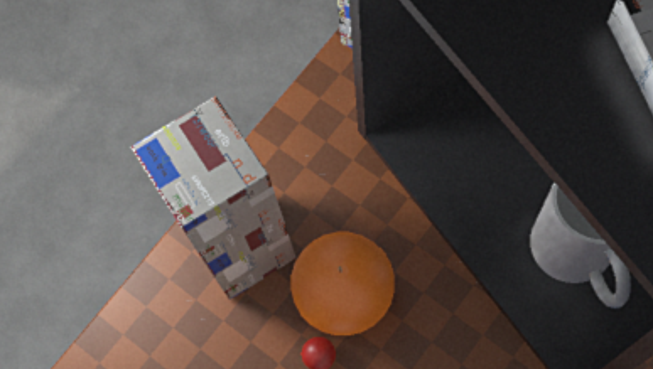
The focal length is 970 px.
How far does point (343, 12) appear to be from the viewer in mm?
846

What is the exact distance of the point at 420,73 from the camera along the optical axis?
0.818 metres

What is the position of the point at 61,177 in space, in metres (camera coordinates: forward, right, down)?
(1.570, -0.425, -0.011)

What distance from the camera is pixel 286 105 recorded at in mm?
885

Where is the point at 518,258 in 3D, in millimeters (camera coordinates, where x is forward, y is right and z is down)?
(811, 161, 62)

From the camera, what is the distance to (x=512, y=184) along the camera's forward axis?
32.84 inches

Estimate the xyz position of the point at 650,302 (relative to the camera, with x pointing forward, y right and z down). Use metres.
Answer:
(0.792, 0.265, 0.097)

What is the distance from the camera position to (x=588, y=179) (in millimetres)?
518

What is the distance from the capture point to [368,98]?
79.2 cm

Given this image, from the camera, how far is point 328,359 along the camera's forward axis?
0.780 meters

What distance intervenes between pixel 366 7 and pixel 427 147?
8.60 inches

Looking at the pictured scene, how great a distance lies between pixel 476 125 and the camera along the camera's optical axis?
85.5cm

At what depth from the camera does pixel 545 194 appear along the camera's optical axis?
2.721ft
